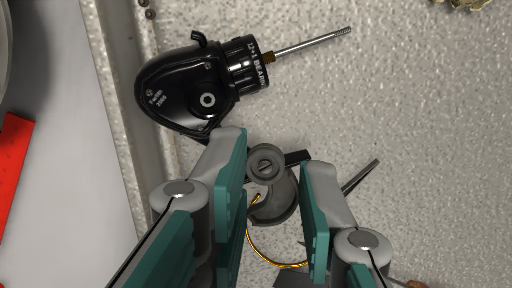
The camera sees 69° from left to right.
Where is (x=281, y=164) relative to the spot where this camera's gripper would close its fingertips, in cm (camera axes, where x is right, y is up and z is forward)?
(0.4, 1.3, 0.6)

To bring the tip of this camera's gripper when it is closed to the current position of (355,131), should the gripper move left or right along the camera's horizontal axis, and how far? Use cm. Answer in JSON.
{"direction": "right", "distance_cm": 5.7}

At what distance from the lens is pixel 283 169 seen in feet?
0.45

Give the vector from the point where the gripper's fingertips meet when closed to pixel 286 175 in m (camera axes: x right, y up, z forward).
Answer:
(0.006, 0.009, 0.013)

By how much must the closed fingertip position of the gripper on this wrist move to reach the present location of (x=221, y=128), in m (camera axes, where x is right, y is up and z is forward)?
(-0.018, 0.027, 0.004)

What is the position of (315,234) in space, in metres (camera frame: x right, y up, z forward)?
(0.016, -0.025, 0.102)

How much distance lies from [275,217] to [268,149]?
3.2cm

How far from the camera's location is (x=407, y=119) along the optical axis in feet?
0.76

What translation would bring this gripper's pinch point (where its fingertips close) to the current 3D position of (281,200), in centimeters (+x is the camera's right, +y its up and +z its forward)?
(0.4, -0.2, 1.7)

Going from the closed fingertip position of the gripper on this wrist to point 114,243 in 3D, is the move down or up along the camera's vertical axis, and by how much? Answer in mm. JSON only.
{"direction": "down", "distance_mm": 48}

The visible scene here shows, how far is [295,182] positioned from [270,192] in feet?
0.03

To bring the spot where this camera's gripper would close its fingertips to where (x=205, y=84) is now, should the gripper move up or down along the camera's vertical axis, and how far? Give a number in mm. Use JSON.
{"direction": "up", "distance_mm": 50}

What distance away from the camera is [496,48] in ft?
0.71

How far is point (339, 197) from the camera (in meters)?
0.12

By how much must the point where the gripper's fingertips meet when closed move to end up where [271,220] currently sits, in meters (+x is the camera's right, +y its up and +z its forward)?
(0.000, -0.010, 0.019)

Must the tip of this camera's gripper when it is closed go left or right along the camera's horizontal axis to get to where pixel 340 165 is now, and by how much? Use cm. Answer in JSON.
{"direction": "right", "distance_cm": 4.9}

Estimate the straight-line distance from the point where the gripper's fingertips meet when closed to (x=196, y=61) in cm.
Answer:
8.6

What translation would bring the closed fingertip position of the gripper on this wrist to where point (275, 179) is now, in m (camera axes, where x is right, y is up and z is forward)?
(0.002, 0.008, 0.008)

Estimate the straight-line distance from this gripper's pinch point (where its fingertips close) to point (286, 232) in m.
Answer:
0.13
